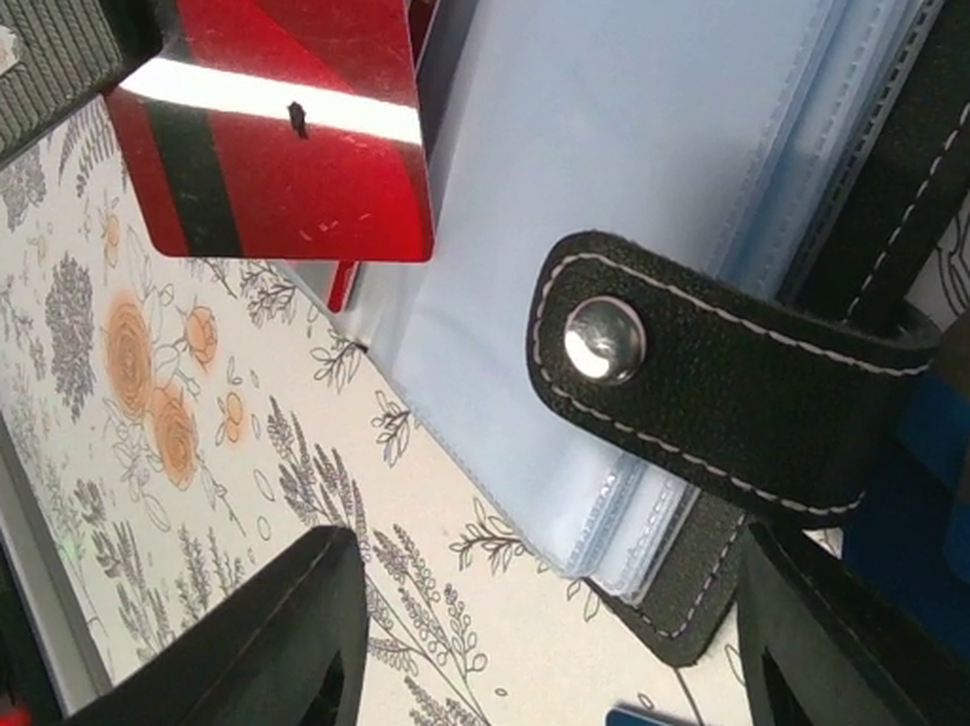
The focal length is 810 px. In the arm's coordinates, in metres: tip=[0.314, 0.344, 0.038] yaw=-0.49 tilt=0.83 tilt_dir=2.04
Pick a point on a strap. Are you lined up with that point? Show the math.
Strap: at (689, 375)
Spot straight below the gripper: (670, 526)
Error right in the picture ~ 0.018 m
Error up in the picture ~ 0.023 m
Picture right, in the arm's axes = (cos(yaw), sin(yaw)) = (cos(-0.49), sin(-0.49)) = (0.882, -0.471)
Picture up, in the arm's axes = (-sin(yaw), cos(yaw)) = (0.471, 0.882)
Move = error right * picture right + error up * picture up = 0.018 * (0.882, -0.471) + 0.023 * (0.471, 0.882) = (0.027, 0.012) m
New position = tip + move = (0.314, 0.344) + (0.027, 0.012) = (0.341, 0.356) m
Distance to move = sqrt(0.027**2 + 0.012**2) = 0.030 m
Lined up (within 0.02 m)? 0.030 >= 0.02, so no
